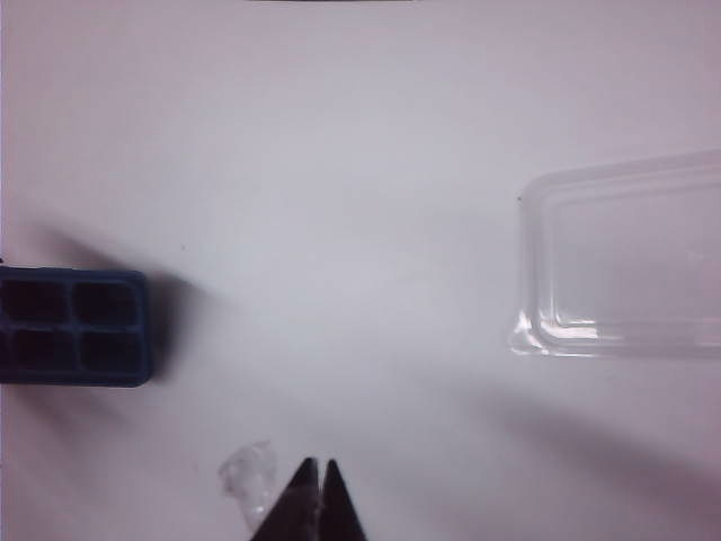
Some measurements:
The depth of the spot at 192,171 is 32.1 cm.
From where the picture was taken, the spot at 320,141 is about 27.5 cm away.
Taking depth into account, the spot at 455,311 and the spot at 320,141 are 11.9 cm apart.
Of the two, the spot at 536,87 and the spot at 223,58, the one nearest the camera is the spot at 536,87.
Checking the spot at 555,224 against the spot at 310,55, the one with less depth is the spot at 555,224.
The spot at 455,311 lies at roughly 22.5 cm from the camera.
